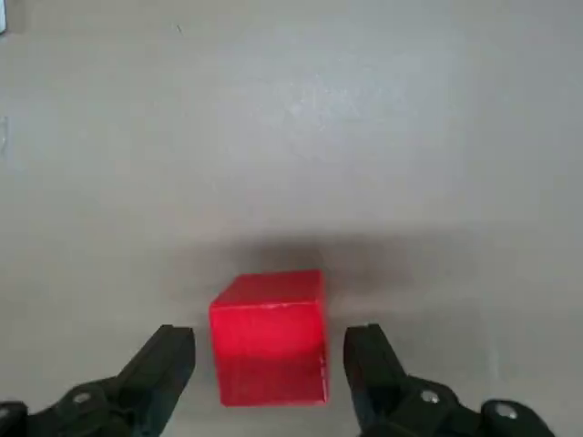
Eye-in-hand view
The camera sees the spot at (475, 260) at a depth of 185 millimetres.
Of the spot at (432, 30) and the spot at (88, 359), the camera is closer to the spot at (432, 30).
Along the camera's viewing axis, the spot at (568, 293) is 182 millimetres out.
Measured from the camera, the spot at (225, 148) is 191 millimetres away.
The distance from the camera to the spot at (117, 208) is 201 millimetres.
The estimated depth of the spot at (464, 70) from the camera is 175 millimetres.
